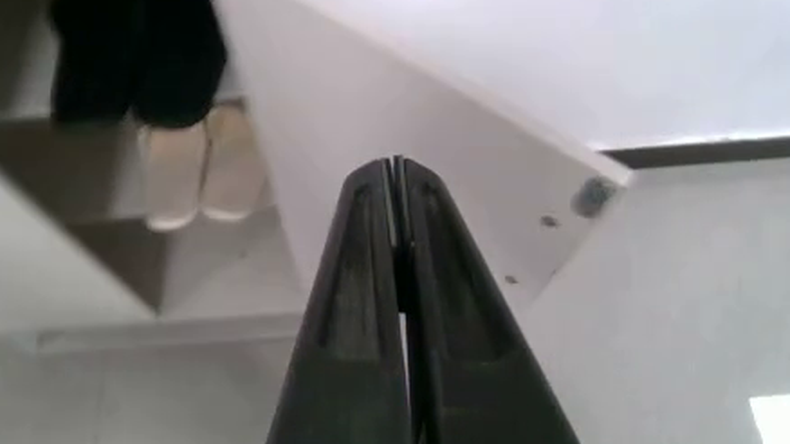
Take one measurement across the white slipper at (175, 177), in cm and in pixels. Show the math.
True span ≈ 8.4 cm
Endpoints: (146, 180), (201, 175)
Apparent span = √((201 − 146)² + (180 − 175)²) = 55 px
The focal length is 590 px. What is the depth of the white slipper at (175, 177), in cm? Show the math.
Distance = focal length × true span / apparent span = 590 × 8.4 / 55 = 90.1 cm
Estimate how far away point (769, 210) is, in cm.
108.6
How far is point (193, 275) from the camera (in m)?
1.087
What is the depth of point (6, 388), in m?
1.166
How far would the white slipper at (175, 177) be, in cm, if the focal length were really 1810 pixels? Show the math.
Distance = focal length × true span / apparent span = 1810 × 8.4 / 55 = 276.4 cm
